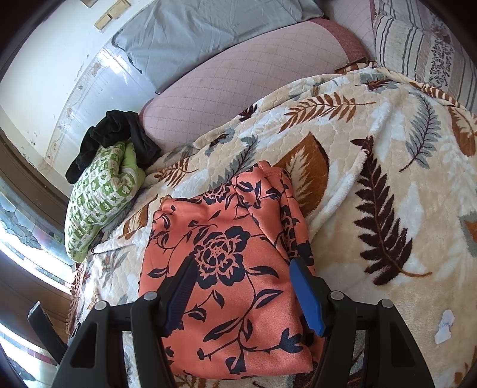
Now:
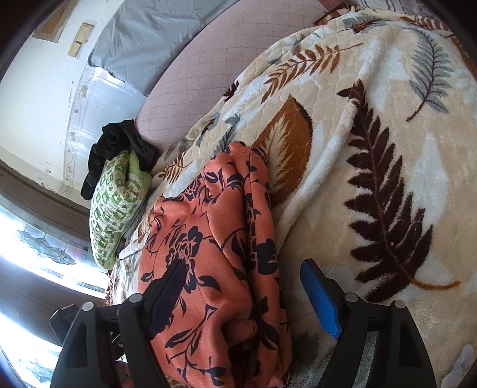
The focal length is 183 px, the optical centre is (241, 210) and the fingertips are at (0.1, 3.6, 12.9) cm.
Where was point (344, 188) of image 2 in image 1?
[353, 211]
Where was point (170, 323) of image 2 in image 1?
[204, 317]
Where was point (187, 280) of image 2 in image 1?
[229, 274]
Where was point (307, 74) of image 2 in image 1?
[327, 118]
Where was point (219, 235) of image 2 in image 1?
[269, 234]
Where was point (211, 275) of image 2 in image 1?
[267, 265]
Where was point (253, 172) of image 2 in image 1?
[287, 189]
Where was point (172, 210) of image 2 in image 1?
[186, 210]
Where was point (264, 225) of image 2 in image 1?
[303, 230]
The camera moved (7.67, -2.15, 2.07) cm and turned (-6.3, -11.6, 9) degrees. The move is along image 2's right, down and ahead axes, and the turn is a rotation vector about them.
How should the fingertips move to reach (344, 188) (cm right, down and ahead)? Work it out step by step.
Same point in image 1: (353, 211)
Lens distortion: too large to triangulate
Depth by eye ≈ 12.9 cm
Right of the camera ≈ 8.2 cm
Down from the camera ≈ -1.8 cm
Offset = (right, down, depth) - fingertips = (8.2, -1.8, 12.9) - (0.1, 3.6, 12.9) = (8.1, -5.4, 0.0) cm
Between the fingers? no
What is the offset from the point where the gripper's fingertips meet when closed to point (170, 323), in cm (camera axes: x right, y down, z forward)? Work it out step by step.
Same point in image 1: (204, 317)
Lens distortion: too large to triangulate
Depth by eye ≈ 13.7 cm
Right of the camera ≈ -6.6 cm
Down from the camera ≈ 10.5 cm
Offset = (right, down, depth) - fingertips = (-6.6, 10.5, 13.7) - (0.1, 3.6, 12.9) = (-6.7, 6.9, 0.8) cm
Between the fingers? no
